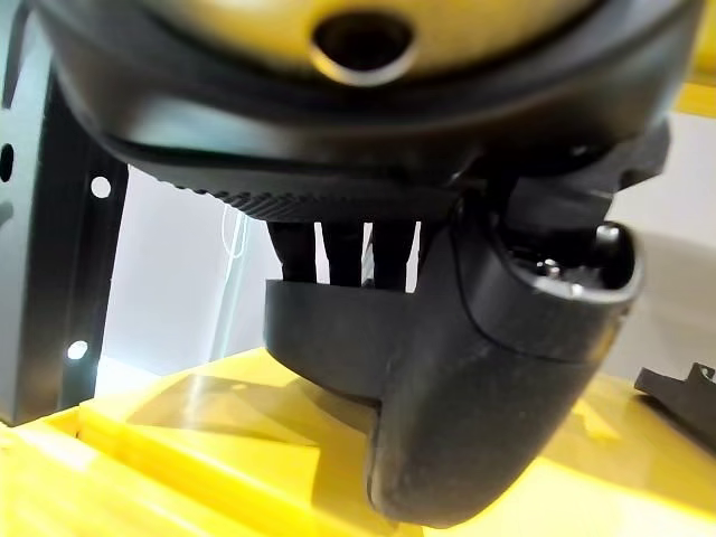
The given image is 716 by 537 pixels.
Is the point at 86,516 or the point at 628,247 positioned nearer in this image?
the point at 628,247

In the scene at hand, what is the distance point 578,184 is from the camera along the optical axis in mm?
62

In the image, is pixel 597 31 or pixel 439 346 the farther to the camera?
pixel 439 346

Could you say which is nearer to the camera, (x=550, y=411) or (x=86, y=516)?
(x=550, y=411)

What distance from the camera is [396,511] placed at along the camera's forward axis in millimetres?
89

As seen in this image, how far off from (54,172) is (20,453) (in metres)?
0.090

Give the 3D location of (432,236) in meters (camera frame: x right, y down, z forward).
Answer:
(0.013, -0.010, 0.077)

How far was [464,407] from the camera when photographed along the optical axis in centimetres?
7.5

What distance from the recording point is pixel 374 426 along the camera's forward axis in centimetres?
9.6

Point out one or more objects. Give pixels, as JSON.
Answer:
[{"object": "dark metal shelf post", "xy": [44, 224]}]

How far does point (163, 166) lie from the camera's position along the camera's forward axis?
2.38 inches

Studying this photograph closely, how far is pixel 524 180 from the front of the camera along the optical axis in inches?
2.47

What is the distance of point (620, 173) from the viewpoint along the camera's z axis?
62 millimetres

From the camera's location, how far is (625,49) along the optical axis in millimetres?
45

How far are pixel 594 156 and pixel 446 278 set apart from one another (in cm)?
3.4

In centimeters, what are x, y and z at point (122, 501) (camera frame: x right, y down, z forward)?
(-7.5, 6.5, 10.0)

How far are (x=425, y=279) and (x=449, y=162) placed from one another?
2.6cm

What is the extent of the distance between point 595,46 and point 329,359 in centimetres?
9.2
